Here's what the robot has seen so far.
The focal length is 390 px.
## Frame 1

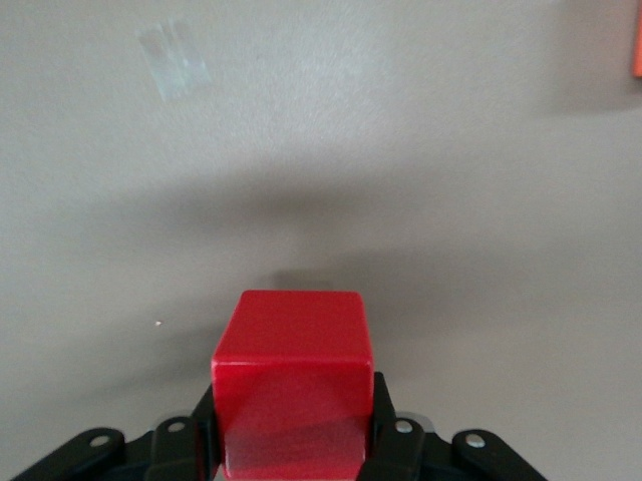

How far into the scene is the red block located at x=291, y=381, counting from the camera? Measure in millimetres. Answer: 122 mm
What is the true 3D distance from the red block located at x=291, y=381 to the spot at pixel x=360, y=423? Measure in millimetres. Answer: 27 mm
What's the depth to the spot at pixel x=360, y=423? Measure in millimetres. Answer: 125 mm
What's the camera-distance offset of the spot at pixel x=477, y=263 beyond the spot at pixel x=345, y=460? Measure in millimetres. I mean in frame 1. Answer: 83 mm
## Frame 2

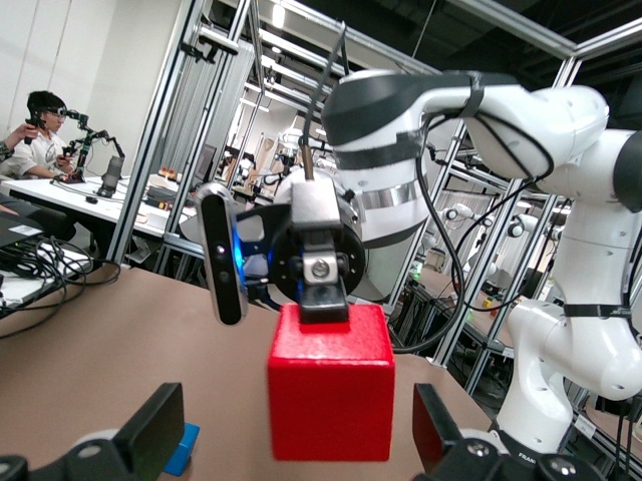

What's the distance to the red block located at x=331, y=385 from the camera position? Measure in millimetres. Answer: 209 mm
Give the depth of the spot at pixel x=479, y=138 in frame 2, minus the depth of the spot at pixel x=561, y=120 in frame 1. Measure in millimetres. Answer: 310 mm
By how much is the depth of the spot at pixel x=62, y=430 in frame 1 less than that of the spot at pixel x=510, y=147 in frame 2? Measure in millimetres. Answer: 275 mm
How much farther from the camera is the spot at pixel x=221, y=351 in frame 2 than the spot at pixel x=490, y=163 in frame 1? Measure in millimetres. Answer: 768 mm
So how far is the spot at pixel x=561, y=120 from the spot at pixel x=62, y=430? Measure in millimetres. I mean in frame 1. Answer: 312 mm
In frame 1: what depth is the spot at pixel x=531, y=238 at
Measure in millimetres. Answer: 211 mm
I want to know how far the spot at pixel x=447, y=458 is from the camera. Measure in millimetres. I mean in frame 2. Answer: 103 mm
